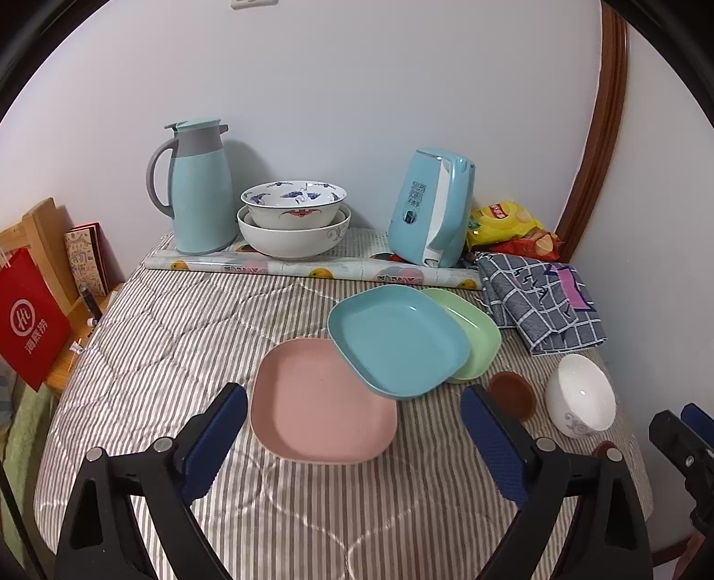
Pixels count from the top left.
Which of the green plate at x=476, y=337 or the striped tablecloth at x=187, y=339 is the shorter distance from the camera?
The striped tablecloth is nearer the lens.

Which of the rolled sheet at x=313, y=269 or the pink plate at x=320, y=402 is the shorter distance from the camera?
The pink plate is nearer the lens.

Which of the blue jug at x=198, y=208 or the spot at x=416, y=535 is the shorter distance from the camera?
The spot at x=416, y=535 is nearer the lens.

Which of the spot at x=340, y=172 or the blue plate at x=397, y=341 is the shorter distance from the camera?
The blue plate at x=397, y=341 is nearer the lens.

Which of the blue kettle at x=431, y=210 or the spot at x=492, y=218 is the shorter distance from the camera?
The blue kettle at x=431, y=210 is nearer the lens.

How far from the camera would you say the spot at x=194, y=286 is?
Approximately 0.394 metres.

